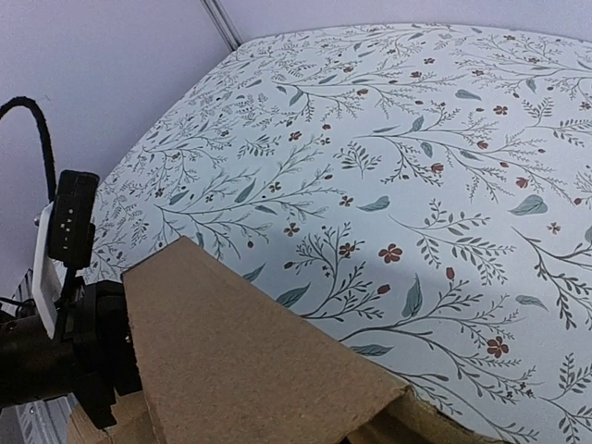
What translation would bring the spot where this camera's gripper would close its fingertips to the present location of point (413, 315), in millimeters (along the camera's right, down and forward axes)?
(77, 12, 103)

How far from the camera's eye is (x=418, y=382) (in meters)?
0.169

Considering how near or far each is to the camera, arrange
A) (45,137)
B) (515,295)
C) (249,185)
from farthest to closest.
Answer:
(249,185), (515,295), (45,137)

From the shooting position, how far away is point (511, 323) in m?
0.164

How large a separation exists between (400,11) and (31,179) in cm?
75.0

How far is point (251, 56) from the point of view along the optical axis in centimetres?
61.0

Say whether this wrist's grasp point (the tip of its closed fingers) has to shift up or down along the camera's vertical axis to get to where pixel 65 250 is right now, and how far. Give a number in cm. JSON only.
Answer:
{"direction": "up", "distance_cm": 3.6}

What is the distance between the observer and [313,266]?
9.89 inches

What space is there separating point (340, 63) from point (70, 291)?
45.0 cm

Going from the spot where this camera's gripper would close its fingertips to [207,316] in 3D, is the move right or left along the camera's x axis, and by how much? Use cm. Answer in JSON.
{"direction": "left", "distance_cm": 3.5}

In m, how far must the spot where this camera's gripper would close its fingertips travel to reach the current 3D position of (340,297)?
0.136

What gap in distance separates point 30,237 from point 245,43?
66.0cm

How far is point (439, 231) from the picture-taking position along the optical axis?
22.4 cm

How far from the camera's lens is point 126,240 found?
1.259ft

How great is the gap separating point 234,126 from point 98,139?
1.104ft

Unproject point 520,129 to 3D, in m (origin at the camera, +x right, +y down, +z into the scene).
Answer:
(0.215, -0.087, 0.244)

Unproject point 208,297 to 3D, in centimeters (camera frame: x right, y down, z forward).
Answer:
(-3.6, 3.2, 12.4)

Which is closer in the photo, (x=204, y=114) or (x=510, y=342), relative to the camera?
(x=510, y=342)

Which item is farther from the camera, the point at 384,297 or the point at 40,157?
the point at 40,157

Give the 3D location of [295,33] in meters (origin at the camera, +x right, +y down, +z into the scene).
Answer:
(-0.004, -0.406, 0.607)

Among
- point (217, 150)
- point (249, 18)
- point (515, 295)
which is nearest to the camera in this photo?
point (515, 295)

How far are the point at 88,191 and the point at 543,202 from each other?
312 mm

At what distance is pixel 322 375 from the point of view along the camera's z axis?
7.6cm

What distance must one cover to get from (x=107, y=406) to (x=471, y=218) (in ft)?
0.910

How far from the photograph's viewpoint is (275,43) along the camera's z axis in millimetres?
608

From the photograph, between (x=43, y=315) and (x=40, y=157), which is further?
(x=40, y=157)

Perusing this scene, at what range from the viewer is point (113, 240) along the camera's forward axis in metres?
0.399
